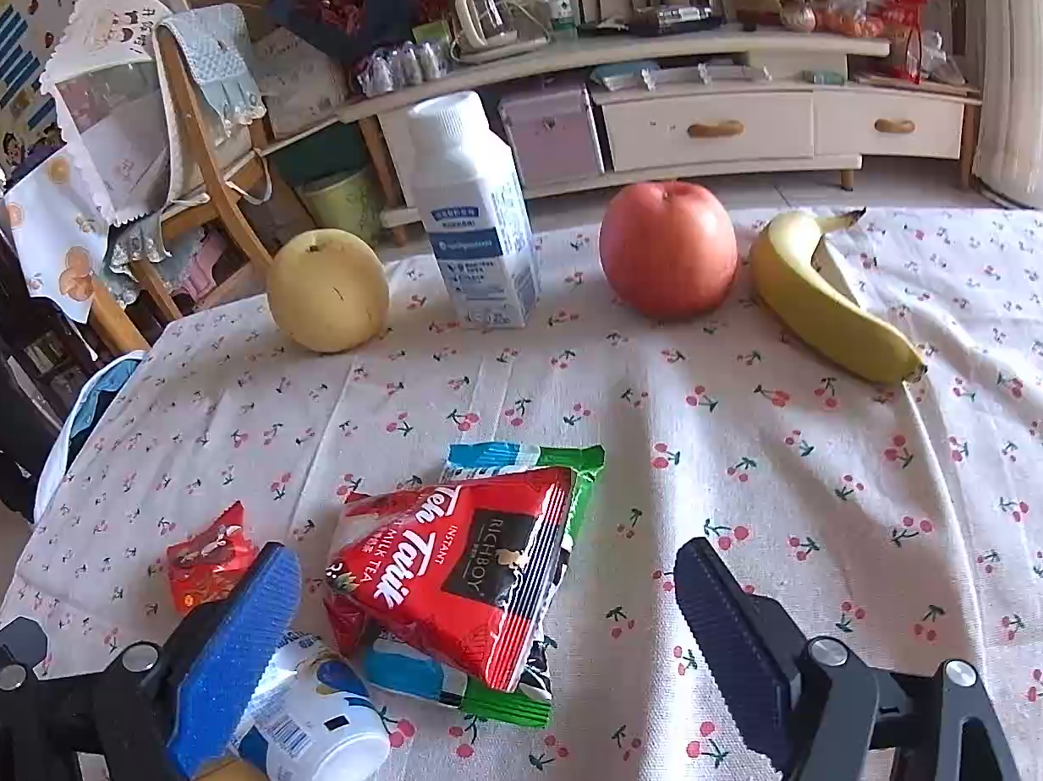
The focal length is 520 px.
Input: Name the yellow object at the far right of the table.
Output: A banana.
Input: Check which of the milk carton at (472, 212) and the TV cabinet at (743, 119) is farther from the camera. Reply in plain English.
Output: That would be the TV cabinet.
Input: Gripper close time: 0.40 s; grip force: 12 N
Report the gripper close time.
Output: The gripper close time is 0.40 s.
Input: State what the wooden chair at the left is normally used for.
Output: Sitting on.
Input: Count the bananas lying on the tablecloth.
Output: There is one banana on the tablecloth.
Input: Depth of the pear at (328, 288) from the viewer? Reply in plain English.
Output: Roughly 0.300 m.
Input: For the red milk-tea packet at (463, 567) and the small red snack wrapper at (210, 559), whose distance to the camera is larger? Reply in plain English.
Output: I think the small red snack wrapper.
